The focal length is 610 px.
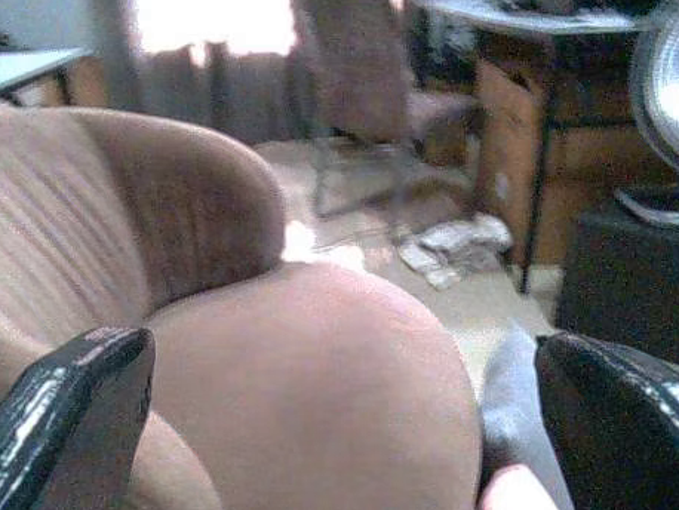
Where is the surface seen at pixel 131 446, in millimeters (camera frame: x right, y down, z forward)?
(-33, 31, 93)

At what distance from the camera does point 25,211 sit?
0.724m

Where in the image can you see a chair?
(360, 49)

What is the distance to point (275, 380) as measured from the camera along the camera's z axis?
0.726m

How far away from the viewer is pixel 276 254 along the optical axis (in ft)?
3.430

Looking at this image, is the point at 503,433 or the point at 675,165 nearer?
the point at 503,433

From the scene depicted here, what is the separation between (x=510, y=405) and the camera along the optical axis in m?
0.736

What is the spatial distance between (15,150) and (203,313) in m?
0.338

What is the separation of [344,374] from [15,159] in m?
0.505

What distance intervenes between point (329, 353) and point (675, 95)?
95.6cm

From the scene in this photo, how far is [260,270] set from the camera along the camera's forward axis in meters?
1.024

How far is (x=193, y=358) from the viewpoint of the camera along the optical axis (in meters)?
0.782

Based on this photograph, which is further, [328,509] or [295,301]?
[295,301]

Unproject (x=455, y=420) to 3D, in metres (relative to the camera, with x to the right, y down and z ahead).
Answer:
(0.132, 0.189, 0.690)

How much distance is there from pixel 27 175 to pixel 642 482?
82.5cm

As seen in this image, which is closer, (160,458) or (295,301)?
(160,458)

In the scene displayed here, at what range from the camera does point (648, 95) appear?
1283 millimetres

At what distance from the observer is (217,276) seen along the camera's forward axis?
0.990 meters
